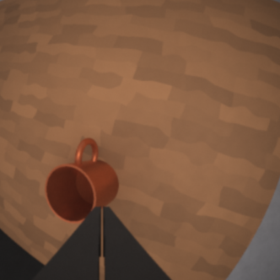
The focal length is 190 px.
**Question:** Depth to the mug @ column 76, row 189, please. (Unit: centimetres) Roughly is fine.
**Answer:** 32 centimetres

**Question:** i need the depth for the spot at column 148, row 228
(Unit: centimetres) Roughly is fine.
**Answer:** 29 centimetres

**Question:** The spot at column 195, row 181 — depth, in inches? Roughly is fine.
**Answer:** 11 inches

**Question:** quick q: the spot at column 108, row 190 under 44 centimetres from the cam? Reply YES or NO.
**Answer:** YES

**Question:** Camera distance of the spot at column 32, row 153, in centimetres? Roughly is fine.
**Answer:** 35 centimetres

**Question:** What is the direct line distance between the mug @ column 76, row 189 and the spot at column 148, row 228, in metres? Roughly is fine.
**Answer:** 0.15 metres

